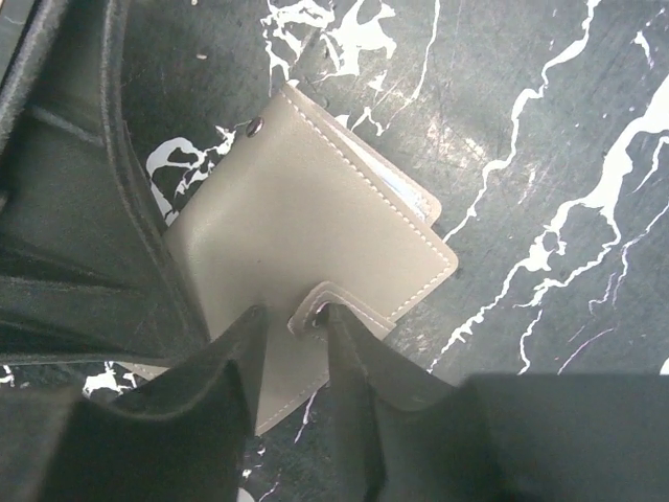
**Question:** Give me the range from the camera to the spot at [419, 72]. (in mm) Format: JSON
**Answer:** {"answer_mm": 152}

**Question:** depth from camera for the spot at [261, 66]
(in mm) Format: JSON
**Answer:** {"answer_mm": 153}

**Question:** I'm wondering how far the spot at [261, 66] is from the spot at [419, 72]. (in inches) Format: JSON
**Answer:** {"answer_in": 2.1}

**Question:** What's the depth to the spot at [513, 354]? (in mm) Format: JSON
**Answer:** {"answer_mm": 175}

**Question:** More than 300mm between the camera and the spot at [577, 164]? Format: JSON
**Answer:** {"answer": false}

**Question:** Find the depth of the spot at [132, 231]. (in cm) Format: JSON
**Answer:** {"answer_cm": 11.3}

